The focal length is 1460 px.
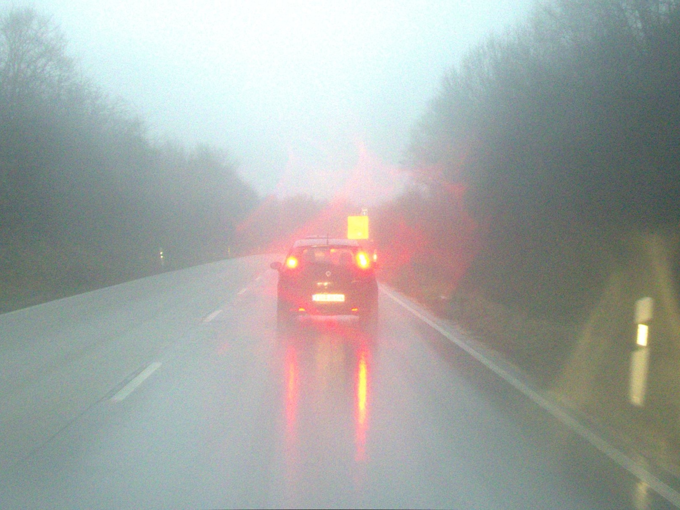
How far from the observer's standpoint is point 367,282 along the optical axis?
75.4ft

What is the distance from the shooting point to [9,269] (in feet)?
138

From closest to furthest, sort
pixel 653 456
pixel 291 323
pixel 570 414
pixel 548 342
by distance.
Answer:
pixel 653 456 < pixel 570 414 < pixel 548 342 < pixel 291 323

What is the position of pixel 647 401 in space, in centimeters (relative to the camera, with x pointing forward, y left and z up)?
(1281, -269, -128)

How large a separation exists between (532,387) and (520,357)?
13.2ft

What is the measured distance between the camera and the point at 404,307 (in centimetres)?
2311

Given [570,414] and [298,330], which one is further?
[298,330]

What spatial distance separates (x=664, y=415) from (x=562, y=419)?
35.0 inches

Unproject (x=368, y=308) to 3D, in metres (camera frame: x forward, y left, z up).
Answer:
(22.89, -0.45, -0.83)

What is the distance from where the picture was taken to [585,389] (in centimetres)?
1504

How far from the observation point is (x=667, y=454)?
10.6 meters

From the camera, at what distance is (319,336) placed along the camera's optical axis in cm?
2289

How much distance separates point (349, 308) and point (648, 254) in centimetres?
1034

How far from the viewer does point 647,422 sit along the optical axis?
1265cm

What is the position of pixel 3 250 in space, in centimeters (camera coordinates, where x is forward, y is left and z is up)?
(4410, 1023, 15)

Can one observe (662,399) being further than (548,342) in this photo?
No

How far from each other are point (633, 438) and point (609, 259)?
7.52 ft

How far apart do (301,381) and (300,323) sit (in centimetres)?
92

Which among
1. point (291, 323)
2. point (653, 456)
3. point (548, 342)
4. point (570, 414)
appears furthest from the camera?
point (291, 323)

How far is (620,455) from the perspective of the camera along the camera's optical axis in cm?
1035

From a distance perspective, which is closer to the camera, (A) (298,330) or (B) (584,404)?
(B) (584,404)

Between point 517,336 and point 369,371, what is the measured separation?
9.99 ft

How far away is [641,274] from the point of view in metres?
13.0
